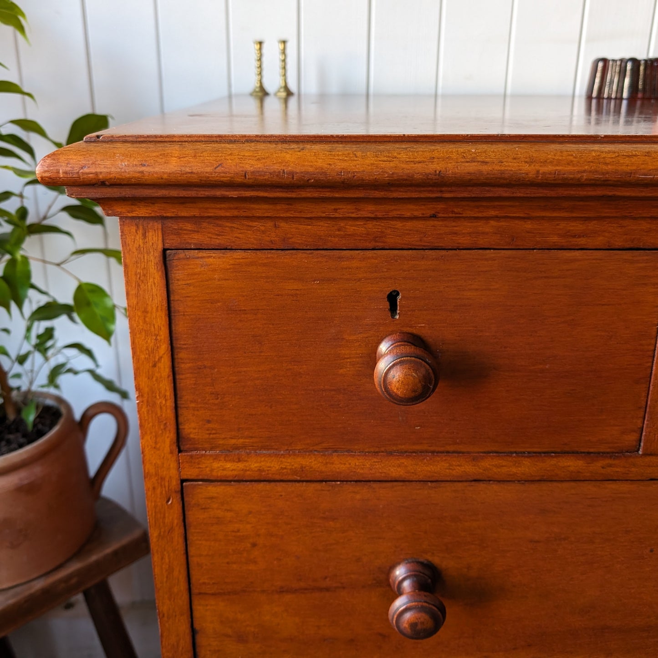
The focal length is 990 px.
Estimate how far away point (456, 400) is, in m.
0.79
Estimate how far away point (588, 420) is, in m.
0.80
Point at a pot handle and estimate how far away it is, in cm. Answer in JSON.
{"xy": [114, 442], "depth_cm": 118.6}
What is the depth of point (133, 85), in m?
1.18
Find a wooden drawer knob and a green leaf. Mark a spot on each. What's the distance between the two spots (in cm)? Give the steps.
Wooden drawer knob: pixel (415, 600), depth ~ 80.2 cm
Green leaf: pixel (95, 309), depth ~ 102.9 cm
Gap across the image ~ 39.6 cm
Depth gap = 102.9 - 80.2 = 22.7 cm
Total distance = sqrt(gap across the image**2 + depth gap**2) = sqrt(39.6**2 + 22.7**2) = 45.6 cm
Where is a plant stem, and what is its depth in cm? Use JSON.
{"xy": [55, 265], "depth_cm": 124.7}
